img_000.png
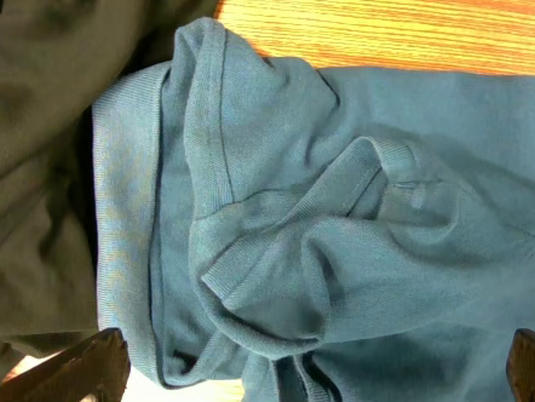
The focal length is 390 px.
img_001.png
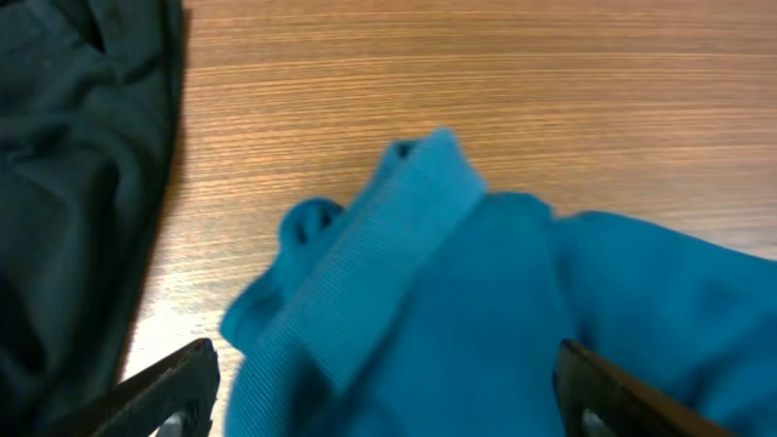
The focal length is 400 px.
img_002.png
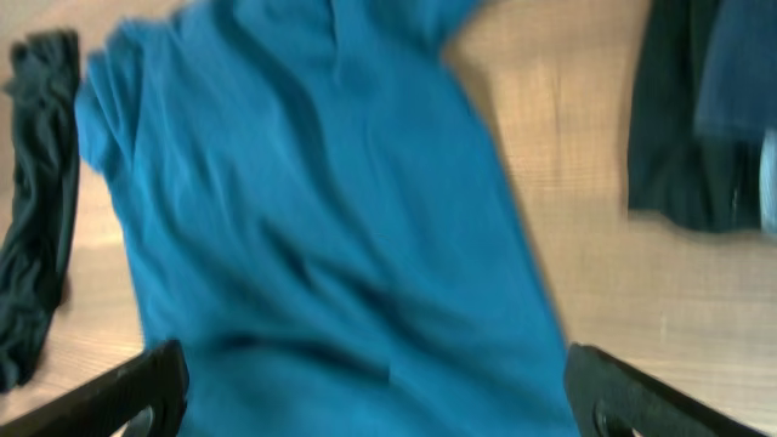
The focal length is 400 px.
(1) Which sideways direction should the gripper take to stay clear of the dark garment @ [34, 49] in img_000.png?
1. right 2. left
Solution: 1
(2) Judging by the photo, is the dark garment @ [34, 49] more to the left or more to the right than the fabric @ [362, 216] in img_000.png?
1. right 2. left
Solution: 2
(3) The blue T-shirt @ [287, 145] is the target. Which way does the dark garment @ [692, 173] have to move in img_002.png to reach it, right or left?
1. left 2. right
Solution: 1
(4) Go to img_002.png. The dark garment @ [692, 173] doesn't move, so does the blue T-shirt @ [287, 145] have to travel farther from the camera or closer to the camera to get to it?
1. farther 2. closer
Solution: 2
